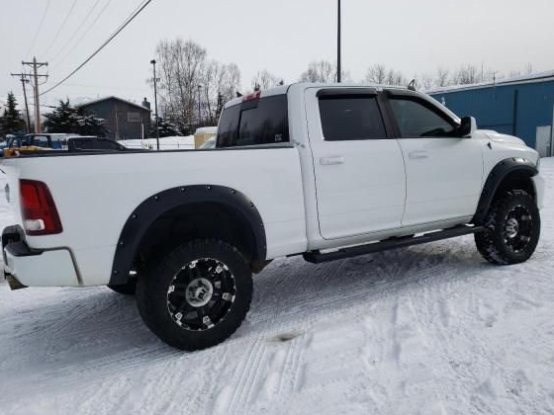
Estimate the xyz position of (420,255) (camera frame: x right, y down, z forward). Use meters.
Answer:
(1.85, 0.62, 5.69)

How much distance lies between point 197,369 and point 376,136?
101 inches

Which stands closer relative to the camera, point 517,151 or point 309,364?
point 309,364

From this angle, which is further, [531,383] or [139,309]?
[139,309]

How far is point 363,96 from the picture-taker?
13.9ft

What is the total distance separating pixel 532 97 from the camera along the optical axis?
75.3 ft

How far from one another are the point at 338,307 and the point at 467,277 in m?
1.60

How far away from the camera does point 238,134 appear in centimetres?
459

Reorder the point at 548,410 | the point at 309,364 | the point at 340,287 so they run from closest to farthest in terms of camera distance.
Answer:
the point at 548,410
the point at 309,364
the point at 340,287

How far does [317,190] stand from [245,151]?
2.31 feet

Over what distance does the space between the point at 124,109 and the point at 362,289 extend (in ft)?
203

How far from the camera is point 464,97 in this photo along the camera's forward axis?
2628 cm

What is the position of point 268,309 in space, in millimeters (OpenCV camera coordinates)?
(-79, 960, 4145)

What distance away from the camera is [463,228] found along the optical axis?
15.5ft

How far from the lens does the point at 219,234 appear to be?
3.67m

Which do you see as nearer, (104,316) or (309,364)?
(309,364)

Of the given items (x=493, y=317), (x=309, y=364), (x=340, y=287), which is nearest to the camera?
(x=309, y=364)

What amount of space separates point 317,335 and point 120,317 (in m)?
1.91

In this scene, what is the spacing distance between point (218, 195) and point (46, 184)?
1.12 m

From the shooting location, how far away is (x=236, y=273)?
3.37 metres

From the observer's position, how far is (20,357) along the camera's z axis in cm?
341

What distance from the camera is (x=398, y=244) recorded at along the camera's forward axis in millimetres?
4228

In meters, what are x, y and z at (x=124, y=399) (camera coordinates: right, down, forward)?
(-0.95, 1.20, 2.74)
